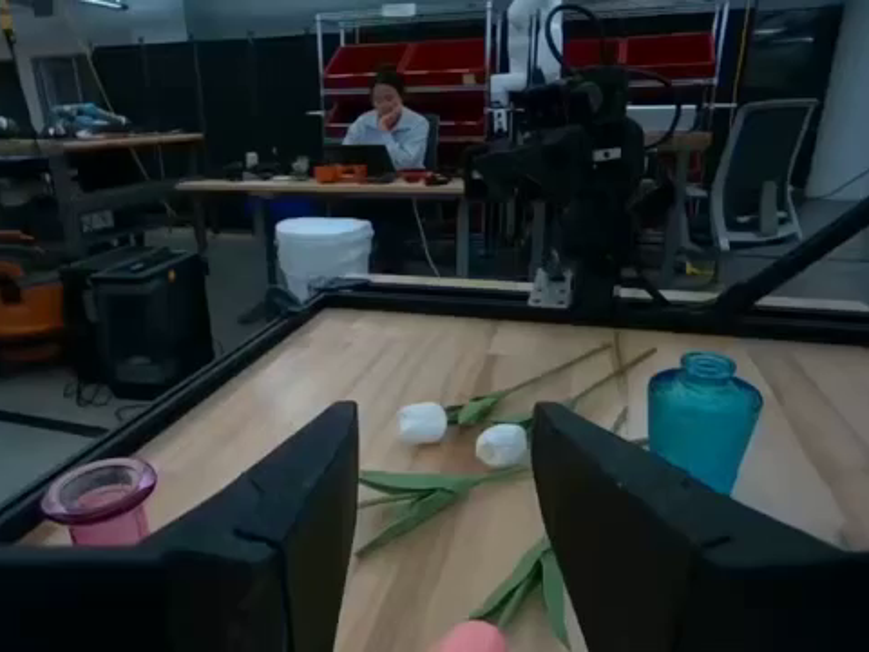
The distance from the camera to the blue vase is 361 millimeters.
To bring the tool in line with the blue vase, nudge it right.
